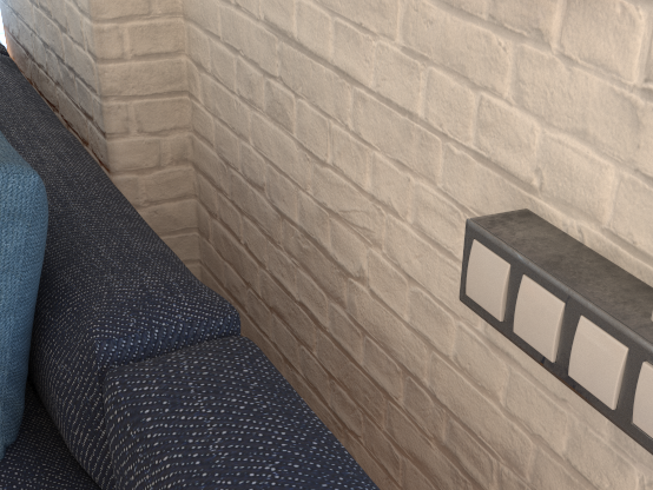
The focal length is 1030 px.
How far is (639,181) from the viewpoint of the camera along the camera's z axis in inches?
39.7

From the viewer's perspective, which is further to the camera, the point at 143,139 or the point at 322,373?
the point at 143,139

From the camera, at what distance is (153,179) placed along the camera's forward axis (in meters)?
2.27

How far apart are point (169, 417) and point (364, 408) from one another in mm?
549

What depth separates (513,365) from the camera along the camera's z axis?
4.12ft

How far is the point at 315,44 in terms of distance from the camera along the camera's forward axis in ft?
5.36

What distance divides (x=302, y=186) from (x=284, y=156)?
77 millimetres

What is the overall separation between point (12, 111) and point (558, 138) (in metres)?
1.32

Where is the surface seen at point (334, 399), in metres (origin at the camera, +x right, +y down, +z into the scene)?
(0.01, 0.27, 1.80)

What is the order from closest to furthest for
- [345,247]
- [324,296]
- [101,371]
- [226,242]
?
[101,371] < [345,247] < [324,296] < [226,242]

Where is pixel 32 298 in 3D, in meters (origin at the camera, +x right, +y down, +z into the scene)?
(-0.40, 0.08, 1.46)

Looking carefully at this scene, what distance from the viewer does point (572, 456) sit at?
3.83 feet

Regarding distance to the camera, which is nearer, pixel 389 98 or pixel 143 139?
pixel 389 98

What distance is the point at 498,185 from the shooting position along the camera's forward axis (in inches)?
48.7

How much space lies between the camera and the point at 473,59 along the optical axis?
1.25 metres

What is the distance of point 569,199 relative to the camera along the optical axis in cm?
111

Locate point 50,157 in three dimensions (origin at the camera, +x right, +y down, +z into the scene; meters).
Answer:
(-0.48, -0.14, 1.90)

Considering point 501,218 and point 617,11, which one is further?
point 501,218

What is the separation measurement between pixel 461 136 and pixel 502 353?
10.5 inches

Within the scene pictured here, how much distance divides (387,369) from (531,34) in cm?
61

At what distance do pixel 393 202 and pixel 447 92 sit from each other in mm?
218

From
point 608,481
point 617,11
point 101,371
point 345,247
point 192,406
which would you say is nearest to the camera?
point 617,11

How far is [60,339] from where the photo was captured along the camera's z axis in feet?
4.75
